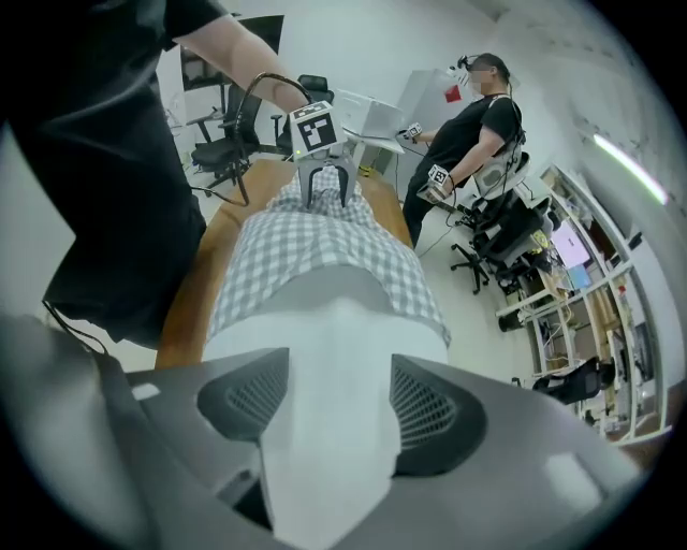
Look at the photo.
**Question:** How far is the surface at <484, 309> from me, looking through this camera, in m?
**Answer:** Close to 1.500 metres.

